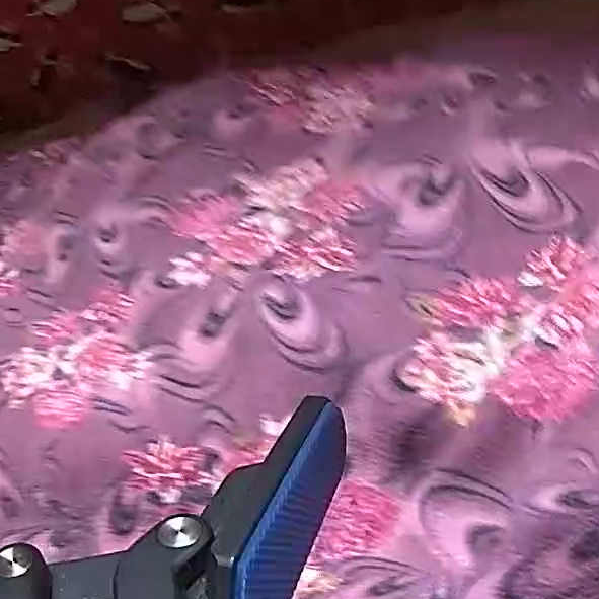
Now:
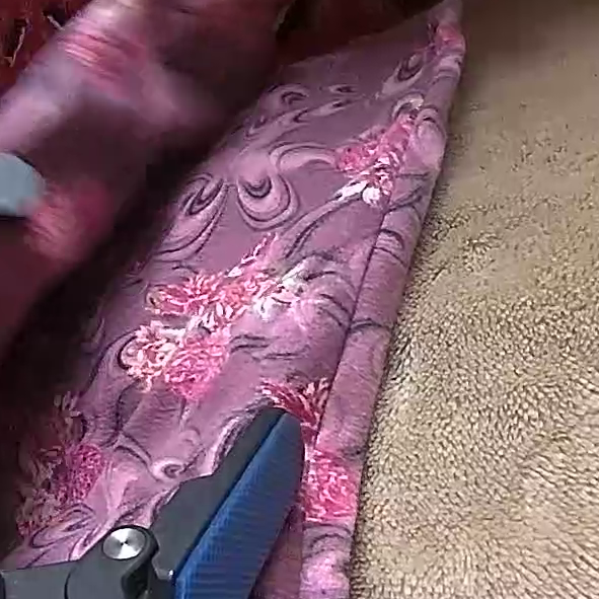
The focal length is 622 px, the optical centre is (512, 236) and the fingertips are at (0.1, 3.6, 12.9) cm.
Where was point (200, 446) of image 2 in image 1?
[598, 466]
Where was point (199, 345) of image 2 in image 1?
[544, 361]
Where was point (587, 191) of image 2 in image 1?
out of view
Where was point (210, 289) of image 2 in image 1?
[501, 297]
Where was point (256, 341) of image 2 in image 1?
out of view
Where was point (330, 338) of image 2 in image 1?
out of view
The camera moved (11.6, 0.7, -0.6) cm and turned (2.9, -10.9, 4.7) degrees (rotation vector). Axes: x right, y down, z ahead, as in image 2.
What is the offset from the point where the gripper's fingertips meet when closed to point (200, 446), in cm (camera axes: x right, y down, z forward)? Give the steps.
Match in image 1: (598, 466)
Lens distortion: too large to triangulate
Estimated depth ≈ 11.9 cm
Right of the camera ≈ -6.9 cm
Down from the camera ≈ 4.6 cm
Offset = (right, down, depth) - fingertips = (-6.9, 4.6, 11.9) - (0.1, 3.6, 12.9) = (-7.0, 1.0, -1.0) cm
Between the fingers? no
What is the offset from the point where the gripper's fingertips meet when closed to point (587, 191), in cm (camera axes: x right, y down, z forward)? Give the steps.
Match in image 1: out of view, so can't triangulate
Estimated depth ≈ 16.0 cm
Right of the camera = (x - centre x) · depth / focal length = (587 - 512) · 16.0 / 622 = 1.9 cm
Down from the camera = (y - centre y) · depth / focal length = (191 - 236) · 16.0 / 622 = -1.2 cm
Offset = (right, down, depth) - fingertips = (1.9, -1.2, 16.0) - (0.1, 3.6, 12.9) = (1.8, -4.8, 3.1) cm
Between the fingers? no
